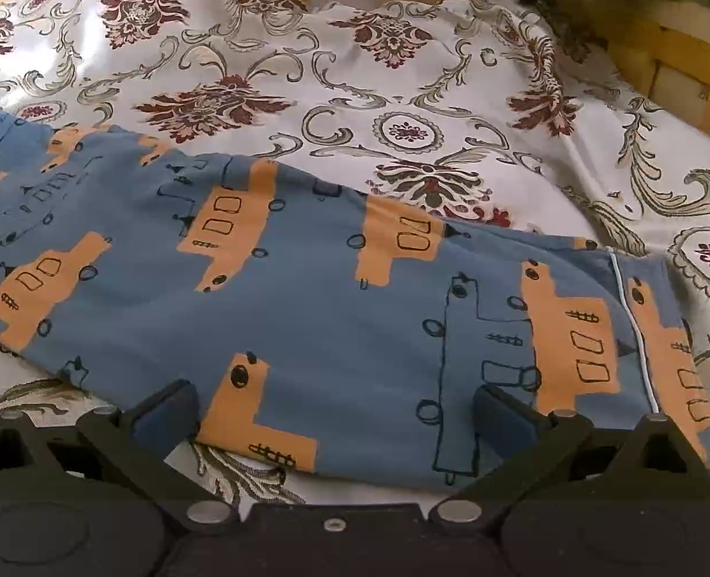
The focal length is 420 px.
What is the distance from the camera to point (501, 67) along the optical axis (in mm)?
456

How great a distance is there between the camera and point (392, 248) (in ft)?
0.715

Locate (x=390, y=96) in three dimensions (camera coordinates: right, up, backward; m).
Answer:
(0.043, 0.222, -0.459)

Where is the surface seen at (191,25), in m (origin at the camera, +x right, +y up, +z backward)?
(-0.242, 0.396, -0.520)

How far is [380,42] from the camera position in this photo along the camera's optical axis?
50.3cm

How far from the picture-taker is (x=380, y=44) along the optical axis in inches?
19.77

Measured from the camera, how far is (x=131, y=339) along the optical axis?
6.24 inches

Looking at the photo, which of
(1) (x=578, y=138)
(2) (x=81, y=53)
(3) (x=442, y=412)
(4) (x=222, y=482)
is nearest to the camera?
(4) (x=222, y=482)

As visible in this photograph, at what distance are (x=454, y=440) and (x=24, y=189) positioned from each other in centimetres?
31.2

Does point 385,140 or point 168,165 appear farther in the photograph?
point 385,140

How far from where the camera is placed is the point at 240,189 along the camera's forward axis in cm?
23.9

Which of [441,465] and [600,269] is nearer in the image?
[441,465]

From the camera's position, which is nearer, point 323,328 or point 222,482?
point 222,482

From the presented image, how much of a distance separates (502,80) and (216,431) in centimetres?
48.2

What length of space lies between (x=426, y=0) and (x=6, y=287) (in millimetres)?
842

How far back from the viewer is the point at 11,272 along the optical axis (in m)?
0.174

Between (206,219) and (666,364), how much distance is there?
25.1cm

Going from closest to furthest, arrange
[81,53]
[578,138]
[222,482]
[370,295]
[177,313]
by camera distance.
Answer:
[222,482]
[177,313]
[370,295]
[578,138]
[81,53]

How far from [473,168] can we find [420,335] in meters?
0.171

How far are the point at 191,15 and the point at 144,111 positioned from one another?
295 millimetres

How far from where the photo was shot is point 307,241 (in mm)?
221

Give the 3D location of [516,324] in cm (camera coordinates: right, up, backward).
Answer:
(7.2, -1.6, -18.0)

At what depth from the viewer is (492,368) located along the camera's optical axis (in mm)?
165
